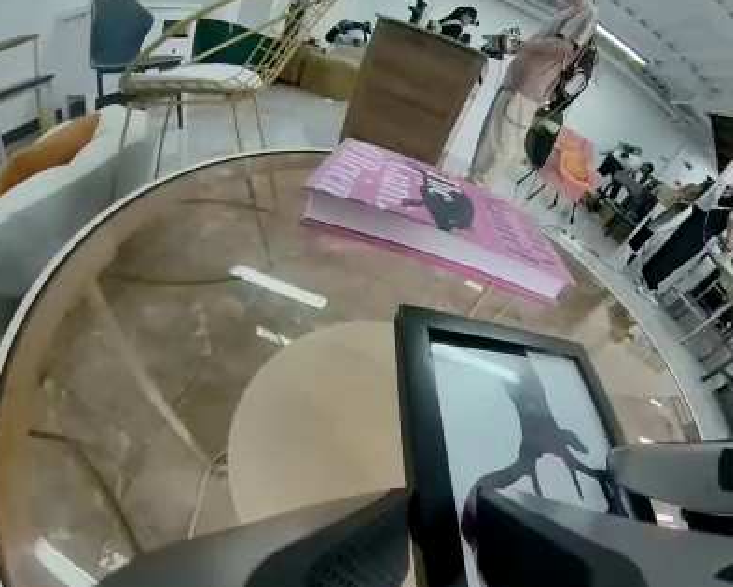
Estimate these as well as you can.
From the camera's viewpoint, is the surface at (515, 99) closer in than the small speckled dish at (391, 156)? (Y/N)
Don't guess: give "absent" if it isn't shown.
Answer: absent
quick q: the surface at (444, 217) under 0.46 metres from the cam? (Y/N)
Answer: Y
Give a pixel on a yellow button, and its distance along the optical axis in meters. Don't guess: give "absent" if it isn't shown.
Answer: absent
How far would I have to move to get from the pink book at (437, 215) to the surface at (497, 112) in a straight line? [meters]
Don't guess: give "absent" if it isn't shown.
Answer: about 1.67 metres
